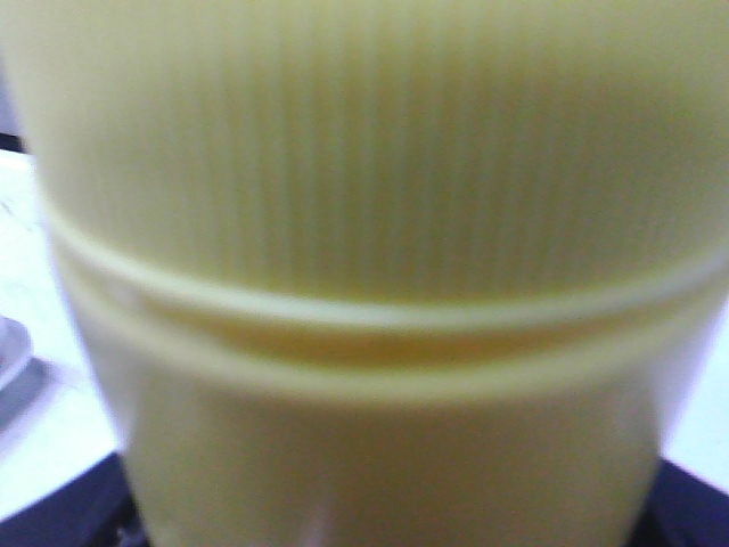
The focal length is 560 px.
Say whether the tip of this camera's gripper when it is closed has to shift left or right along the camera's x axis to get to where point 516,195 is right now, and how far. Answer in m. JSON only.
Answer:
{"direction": "right", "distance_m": 0.030}

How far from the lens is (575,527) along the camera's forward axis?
62mm

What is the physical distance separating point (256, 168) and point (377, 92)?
4.2 cm

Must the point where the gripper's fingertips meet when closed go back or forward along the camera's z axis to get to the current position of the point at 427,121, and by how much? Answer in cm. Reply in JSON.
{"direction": "forward", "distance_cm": 3.3}

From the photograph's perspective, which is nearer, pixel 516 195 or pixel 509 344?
pixel 516 195

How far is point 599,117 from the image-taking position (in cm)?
13.1

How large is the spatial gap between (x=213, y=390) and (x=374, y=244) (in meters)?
0.04

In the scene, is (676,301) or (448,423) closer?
(448,423)

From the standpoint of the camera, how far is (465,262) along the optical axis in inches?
6.33

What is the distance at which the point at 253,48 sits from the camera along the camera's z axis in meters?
0.15

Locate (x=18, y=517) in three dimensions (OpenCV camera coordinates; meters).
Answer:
(-0.033, 0.025, 0.055)

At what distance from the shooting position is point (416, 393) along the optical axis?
8.2 centimetres

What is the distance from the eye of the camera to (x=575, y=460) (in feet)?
0.24

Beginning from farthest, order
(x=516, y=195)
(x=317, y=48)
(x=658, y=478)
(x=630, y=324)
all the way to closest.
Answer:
1. (x=630, y=324)
2. (x=317, y=48)
3. (x=516, y=195)
4. (x=658, y=478)

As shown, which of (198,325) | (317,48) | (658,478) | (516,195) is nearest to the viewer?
(658,478)

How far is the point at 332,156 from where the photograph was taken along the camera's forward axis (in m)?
0.16

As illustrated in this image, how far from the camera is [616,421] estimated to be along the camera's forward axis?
87mm

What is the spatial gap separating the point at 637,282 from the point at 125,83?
0.17 metres

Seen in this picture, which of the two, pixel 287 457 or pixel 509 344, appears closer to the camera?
pixel 287 457

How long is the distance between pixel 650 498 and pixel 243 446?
53 millimetres

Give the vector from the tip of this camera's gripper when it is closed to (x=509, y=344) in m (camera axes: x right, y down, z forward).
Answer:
(0.039, -0.008, 0.041)

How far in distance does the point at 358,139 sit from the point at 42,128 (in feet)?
0.25

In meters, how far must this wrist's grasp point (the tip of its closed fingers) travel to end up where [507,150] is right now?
0.07

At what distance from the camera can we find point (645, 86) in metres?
0.10

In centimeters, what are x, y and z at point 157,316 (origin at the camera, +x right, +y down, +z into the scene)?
(-3.8, 1.0, 10.5)

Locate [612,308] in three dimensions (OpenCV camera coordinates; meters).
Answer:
(0.082, 0.016, 0.183)

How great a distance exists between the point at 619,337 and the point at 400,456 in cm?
12.6
